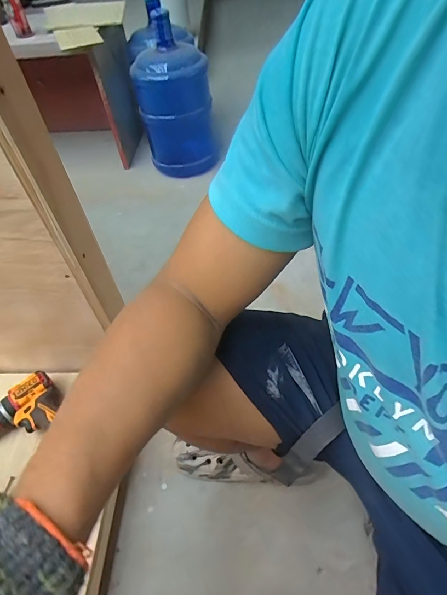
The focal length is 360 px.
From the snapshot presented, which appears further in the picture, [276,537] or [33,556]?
[276,537]

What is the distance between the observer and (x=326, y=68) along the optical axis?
0.637ft

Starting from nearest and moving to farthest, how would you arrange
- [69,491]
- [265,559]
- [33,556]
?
[33,556] → [69,491] → [265,559]

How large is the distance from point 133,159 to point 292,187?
1.467 metres

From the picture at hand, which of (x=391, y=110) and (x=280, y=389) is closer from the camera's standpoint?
(x=391, y=110)

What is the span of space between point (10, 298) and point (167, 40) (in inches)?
41.88

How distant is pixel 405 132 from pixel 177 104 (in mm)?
1216

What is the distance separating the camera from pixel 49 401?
2.166 feet

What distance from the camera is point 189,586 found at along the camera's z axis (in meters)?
0.572

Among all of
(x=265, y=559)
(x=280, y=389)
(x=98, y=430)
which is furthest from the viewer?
(x=265, y=559)

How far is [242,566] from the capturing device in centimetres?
59.0

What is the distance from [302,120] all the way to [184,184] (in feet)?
3.963

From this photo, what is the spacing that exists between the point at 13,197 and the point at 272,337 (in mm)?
350

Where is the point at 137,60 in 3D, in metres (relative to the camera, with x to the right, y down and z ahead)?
(-0.306, -0.848, 1.272)

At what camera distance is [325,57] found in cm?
19.4

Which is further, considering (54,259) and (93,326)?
(93,326)

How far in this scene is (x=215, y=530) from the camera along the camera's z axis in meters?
0.623

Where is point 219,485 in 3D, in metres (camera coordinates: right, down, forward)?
(-0.007, 0.347, 0.657)

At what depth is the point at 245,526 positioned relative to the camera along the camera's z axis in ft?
2.050

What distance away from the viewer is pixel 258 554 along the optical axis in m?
0.598

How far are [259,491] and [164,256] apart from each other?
0.792 metres

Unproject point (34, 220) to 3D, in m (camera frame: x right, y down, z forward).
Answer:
(-0.242, -0.099, 0.454)

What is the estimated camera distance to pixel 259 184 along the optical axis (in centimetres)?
24.2
